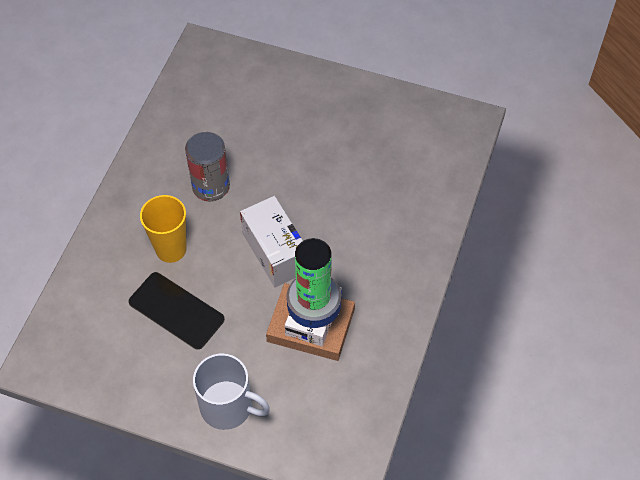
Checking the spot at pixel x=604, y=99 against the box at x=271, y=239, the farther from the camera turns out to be the spot at pixel x=604, y=99.
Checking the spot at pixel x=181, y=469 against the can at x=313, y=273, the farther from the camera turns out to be the spot at pixel x=181, y=469.
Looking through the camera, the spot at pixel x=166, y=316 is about 1.79m away.
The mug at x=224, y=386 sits 1.73m from the camera.
